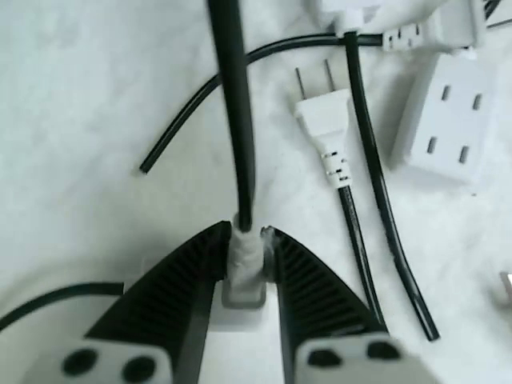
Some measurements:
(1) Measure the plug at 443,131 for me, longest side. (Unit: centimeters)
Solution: 4.7 cm.
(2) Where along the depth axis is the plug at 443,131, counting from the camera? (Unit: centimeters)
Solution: 13.9 cm.
